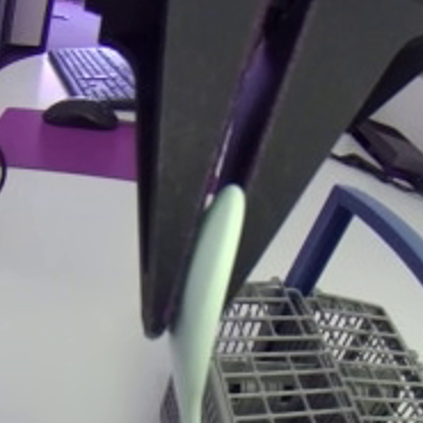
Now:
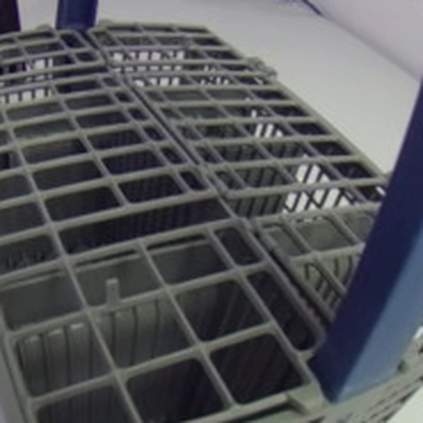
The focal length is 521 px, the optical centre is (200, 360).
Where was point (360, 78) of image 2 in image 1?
out of view
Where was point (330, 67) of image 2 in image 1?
out of view
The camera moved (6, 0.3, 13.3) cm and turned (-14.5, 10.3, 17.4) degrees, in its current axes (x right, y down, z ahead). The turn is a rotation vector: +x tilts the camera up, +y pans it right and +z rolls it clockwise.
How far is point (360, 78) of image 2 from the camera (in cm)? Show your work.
Match in image 1: out of view, so can't triangulate
Estimated depth ≈ 56.7 cm
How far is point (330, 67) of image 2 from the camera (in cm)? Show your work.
Match in image 1: out of view, so can't triangulate
Estimated depth ≈ 56.7 cm
